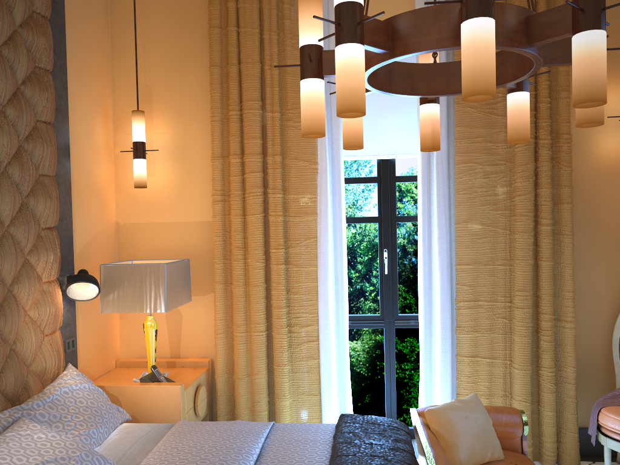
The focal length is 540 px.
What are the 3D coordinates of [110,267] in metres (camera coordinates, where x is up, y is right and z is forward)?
(-0.15, -1.22, 3.28)

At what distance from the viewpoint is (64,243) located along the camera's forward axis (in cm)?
317

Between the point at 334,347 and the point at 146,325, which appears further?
the point at 334,347

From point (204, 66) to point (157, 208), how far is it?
1.08m

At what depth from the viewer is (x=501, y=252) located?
3601mm

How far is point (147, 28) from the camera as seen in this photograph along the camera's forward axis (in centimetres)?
391

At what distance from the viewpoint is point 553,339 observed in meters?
3.51

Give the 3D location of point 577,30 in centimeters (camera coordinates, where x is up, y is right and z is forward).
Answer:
(60, 75, 151)

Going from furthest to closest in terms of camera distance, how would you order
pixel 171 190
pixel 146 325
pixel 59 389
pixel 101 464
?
pixel 171 190 → pixel 146 325 → pixel 59 389 → pixel 101 464

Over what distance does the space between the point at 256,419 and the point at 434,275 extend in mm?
1571

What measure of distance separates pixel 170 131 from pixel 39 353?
181 cm

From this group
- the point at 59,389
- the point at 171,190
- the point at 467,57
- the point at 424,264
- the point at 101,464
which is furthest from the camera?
the point at 171,190

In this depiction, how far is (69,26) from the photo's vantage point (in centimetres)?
339

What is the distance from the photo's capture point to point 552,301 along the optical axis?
11.5 feet

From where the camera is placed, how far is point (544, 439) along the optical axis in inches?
140

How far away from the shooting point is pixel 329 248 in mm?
3686

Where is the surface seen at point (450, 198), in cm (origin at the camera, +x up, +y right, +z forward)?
(31, 97, 370)

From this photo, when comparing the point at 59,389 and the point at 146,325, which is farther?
the point at 146,325

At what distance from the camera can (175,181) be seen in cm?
393

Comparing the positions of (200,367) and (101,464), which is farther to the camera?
(200,367)

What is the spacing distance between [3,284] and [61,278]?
1.85 feet

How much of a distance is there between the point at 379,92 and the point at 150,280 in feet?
6.16

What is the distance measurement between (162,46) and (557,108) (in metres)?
2.78
